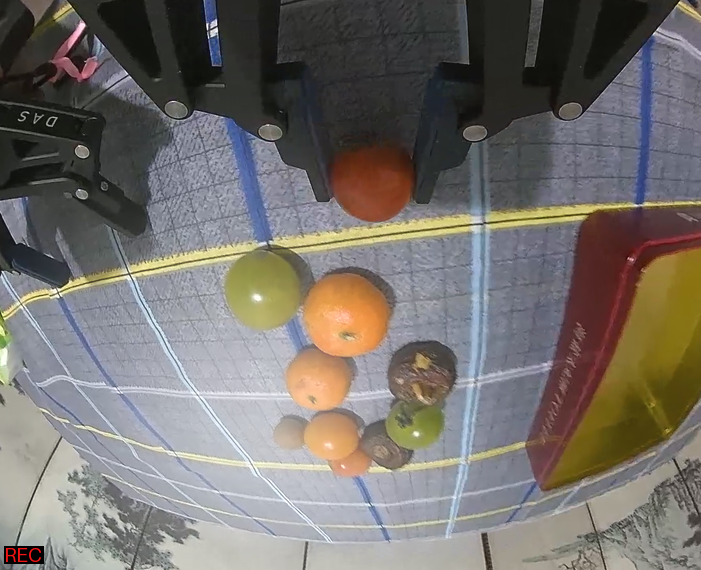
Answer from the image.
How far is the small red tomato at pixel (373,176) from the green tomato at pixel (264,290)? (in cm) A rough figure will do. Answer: 7
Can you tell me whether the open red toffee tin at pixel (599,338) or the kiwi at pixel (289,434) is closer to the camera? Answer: open red toffee tin
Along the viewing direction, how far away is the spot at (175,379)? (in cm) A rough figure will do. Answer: 22
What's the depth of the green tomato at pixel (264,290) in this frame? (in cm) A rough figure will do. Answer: 13
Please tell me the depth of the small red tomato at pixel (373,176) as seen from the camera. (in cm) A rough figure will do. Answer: 10
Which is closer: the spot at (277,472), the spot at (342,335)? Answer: spot at (342,335)
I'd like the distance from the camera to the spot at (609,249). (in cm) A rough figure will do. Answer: 11
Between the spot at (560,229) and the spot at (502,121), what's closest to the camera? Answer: spot at (502,121)
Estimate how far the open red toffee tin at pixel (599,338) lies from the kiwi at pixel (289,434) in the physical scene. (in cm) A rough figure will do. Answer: 21
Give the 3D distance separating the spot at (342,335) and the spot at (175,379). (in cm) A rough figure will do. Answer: 16
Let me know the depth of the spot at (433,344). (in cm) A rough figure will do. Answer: 18
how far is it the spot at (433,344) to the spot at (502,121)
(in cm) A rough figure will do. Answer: 13
